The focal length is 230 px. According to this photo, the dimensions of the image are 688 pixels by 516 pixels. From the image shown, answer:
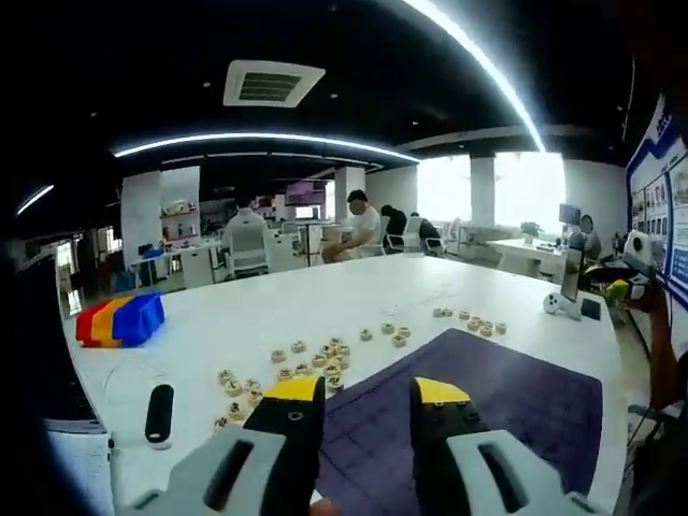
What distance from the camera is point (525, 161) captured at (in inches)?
129.90

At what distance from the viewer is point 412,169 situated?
554.1 cm

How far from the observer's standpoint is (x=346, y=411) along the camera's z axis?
0.255 metres

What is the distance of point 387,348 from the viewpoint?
0.400 m

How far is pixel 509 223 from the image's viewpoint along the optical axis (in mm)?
3956

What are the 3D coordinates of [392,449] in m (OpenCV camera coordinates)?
(0.036, 0.189, 0.193)

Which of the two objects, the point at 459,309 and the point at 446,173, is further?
the point at 446,173

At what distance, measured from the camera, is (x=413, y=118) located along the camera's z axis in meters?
3.075

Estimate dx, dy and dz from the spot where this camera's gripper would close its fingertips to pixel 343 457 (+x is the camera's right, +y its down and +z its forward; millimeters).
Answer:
(-15, 141, 60)

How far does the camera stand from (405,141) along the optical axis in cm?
425.1

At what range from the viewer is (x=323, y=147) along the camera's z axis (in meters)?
4.625

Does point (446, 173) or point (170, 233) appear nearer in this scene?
point (170, 233)

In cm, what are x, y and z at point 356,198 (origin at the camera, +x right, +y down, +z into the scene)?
(-4.6, -91.6, 254.2)

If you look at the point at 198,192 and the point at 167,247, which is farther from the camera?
the point at 198,192

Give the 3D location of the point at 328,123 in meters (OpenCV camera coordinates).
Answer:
(-0.538, -2.588, 3.158)

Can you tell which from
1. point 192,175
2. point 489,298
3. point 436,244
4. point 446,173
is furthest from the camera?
point 446,173

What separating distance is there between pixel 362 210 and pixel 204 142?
3.406 meters

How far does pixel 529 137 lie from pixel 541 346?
4.818 metres

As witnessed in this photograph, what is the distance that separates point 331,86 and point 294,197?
167.7 centimetres

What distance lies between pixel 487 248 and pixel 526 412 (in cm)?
487.6

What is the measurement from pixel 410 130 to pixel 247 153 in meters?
3.474

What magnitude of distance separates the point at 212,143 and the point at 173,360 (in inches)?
180.17

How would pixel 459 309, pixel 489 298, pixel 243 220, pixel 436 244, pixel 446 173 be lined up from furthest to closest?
1. pixel 446 173
2. pixel 436 244
3. pixel 243 220
4. pixel 489 298
5. pixel 459 309

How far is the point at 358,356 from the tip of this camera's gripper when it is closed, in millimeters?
271

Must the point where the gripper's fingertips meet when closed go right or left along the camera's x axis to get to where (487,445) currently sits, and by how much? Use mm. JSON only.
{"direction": "right", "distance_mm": 42}

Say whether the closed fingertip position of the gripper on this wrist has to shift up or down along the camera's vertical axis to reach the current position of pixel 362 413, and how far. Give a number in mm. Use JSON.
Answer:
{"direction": "down", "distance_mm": 122}

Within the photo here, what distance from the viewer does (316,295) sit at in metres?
0.680
